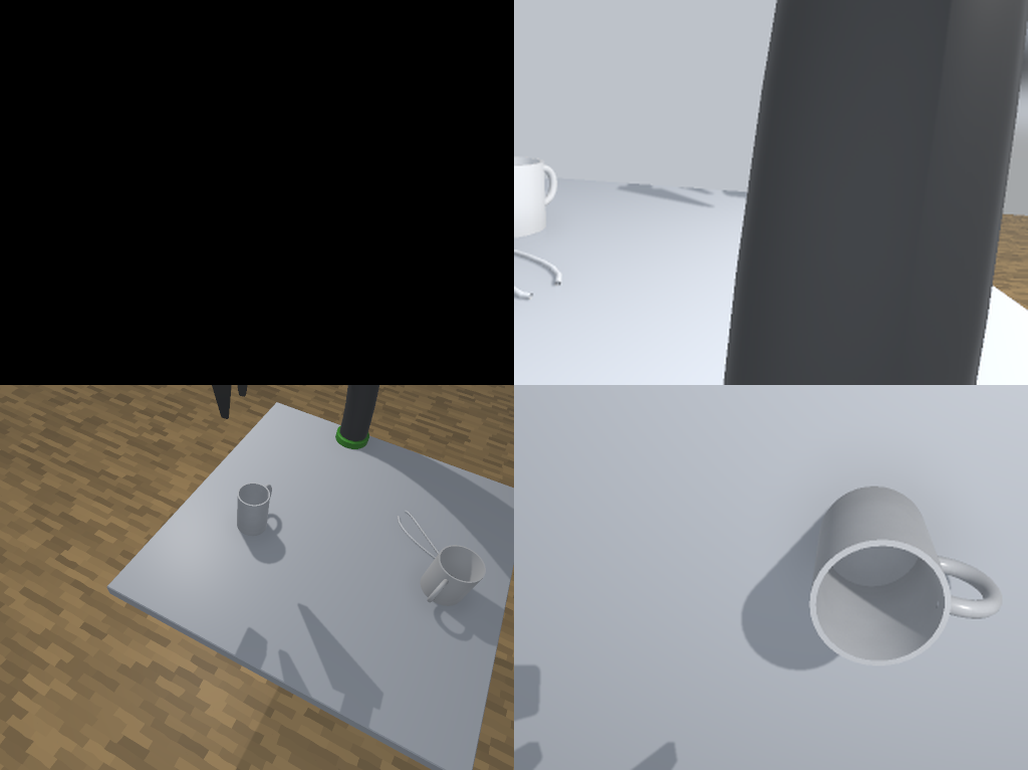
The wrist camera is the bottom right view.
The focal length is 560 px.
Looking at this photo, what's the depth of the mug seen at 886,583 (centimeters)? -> 35.9
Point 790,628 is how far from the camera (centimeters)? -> 38.7
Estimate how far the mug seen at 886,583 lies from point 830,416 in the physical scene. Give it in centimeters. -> 11.0
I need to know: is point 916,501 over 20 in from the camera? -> No
